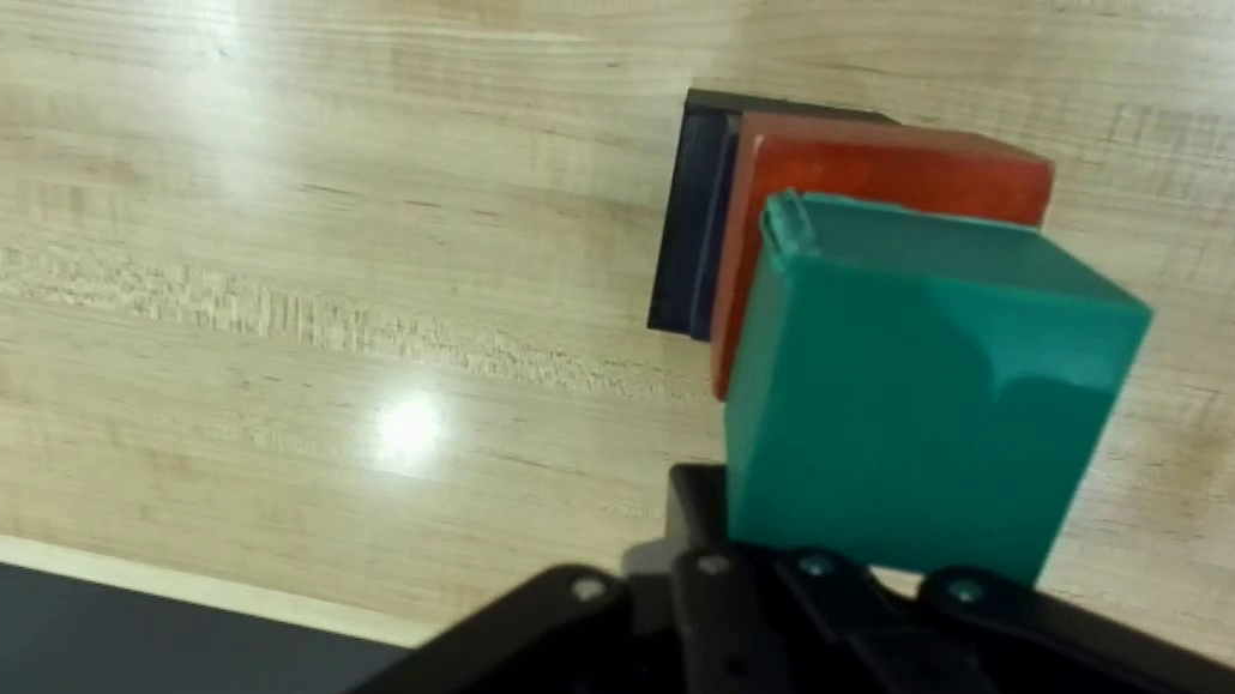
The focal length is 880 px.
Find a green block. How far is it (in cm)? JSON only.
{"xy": [937, 351], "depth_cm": 11.7}
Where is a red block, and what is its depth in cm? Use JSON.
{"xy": [921, 169], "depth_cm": 14.6}
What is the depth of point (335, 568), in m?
0.419
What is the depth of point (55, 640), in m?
1.824
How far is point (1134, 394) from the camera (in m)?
0.321
